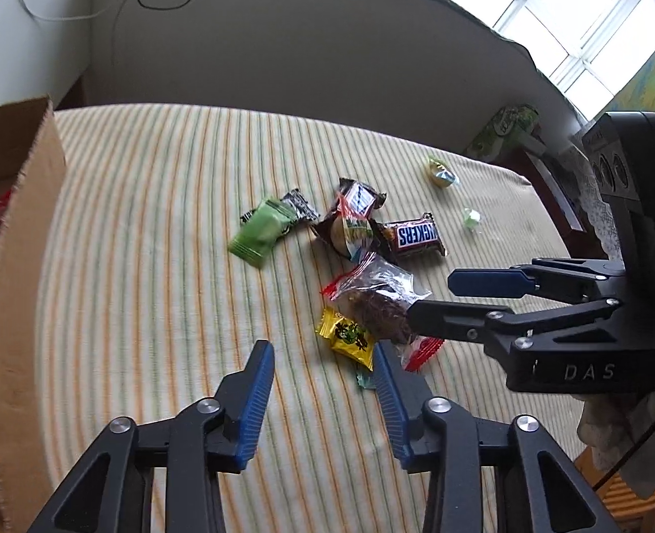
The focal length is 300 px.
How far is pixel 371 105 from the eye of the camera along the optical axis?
2.276ft

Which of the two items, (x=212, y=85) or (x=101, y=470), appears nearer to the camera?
(x=101, y=470)

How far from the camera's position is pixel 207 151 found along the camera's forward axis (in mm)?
210

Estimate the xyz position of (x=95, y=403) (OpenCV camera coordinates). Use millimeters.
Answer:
(-117, 69, 108)

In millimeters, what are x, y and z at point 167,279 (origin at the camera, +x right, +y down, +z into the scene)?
(-91, 7, 156)

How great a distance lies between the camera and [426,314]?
0.140m

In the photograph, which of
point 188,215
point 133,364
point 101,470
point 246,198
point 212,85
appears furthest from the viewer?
point 212,85

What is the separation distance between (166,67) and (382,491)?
73.6 centimetres

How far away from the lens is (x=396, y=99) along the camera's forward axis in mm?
683

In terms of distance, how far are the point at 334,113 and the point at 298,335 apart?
674 mm

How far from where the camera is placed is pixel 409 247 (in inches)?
8.67

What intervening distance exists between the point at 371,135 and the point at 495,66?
2.101 feet

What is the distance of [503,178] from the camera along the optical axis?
1.278 ft

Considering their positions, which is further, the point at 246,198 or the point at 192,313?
the point at 246,198

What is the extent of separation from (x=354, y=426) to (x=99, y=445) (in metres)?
0.136

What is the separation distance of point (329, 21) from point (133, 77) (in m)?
0.430

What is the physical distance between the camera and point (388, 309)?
0.177 meters

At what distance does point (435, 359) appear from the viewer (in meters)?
0.198

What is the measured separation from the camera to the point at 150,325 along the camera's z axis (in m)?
0.140

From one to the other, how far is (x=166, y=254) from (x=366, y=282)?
123mm

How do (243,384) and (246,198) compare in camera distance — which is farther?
(246,198)

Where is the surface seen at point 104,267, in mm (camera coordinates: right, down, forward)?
(-130, 0, 142)

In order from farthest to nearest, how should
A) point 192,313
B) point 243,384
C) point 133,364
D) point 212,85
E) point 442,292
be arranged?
point 212,85, point 442,292, point 192,313, point 133,364, point 243,384
